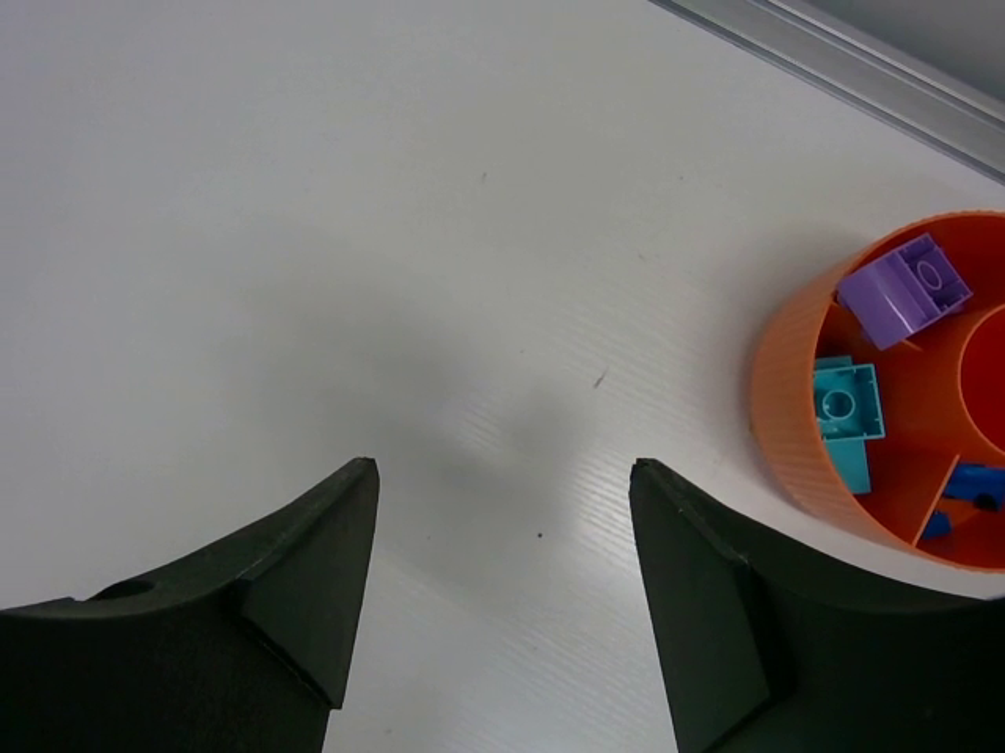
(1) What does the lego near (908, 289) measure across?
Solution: 1.3 inches
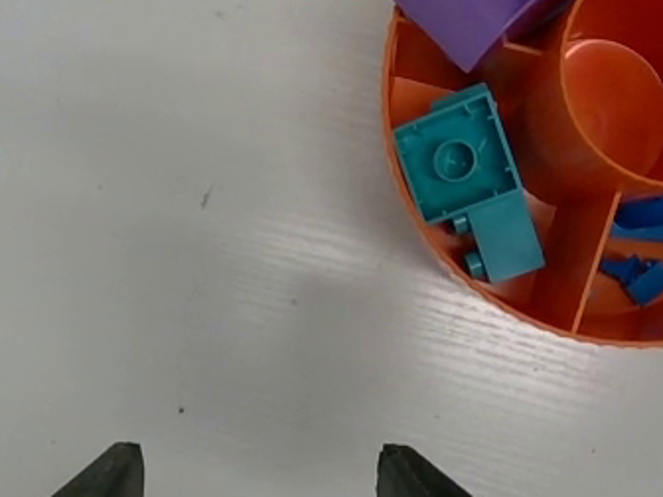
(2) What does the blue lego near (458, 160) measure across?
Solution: 1.2 inches
